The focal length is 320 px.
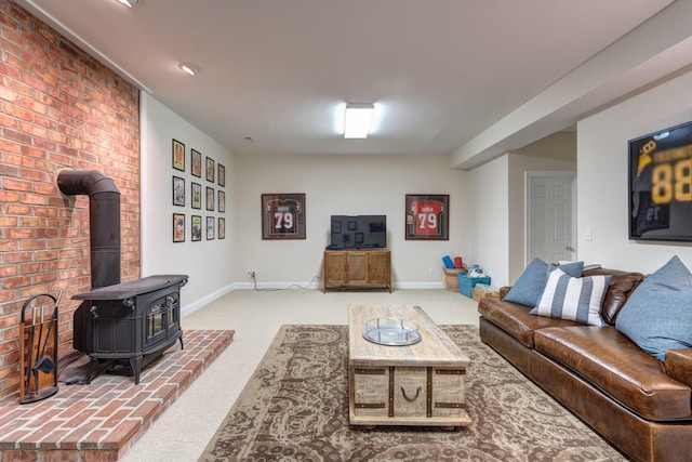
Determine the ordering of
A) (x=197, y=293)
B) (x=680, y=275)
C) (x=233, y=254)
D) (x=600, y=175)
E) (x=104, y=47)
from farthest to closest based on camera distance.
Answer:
(x=233, y=254), (x=197, y=293), (x=600, y=175), (x=104, y=47), (x=680, y=275)

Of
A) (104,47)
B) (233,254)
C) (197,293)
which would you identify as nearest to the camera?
(104,47)

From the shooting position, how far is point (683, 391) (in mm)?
1470

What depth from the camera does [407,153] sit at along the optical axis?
598 cm

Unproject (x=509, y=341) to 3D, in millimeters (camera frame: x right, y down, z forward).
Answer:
(1391, 936, 2703)

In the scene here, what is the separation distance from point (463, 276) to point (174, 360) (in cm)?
448

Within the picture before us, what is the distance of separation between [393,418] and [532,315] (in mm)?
1570

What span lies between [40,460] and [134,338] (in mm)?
724

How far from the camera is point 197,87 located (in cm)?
315

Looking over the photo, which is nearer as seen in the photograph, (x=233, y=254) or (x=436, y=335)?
(x=436, y=335)

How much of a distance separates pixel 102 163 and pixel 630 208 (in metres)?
4.54

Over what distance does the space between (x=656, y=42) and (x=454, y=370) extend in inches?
97.7

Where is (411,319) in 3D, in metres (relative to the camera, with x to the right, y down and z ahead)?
(0.53, 0.72, 2.57)

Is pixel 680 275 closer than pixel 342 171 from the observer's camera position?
Yes

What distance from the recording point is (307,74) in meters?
2.88

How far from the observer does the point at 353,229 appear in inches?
233

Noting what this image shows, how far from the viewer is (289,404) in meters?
2.15

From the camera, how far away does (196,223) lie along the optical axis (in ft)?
14.6

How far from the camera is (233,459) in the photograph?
5.38 ft

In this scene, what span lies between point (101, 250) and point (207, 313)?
87.9 inches

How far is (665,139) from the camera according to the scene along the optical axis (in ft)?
7.69

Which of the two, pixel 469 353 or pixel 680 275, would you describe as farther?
pixel 469 353

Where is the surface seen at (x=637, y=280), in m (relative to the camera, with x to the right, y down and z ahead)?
(2.20, 0.38, 2.40)
